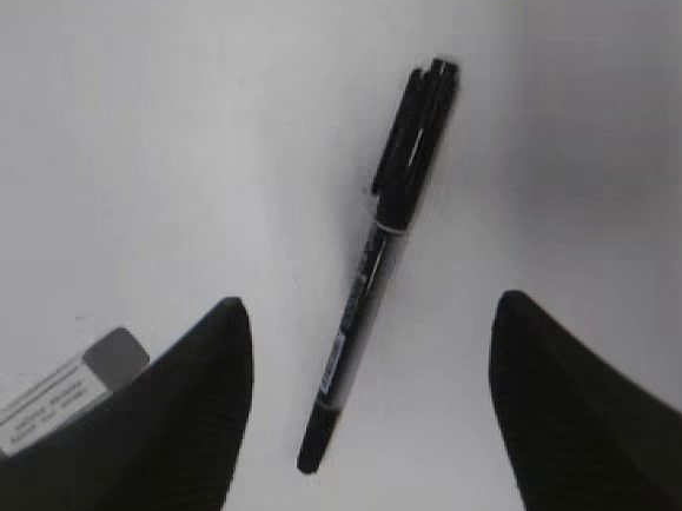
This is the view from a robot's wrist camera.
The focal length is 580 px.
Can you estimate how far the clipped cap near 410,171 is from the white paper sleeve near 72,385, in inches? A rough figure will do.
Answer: About 5 in.
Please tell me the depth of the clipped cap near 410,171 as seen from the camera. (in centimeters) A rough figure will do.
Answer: About 16 cm.
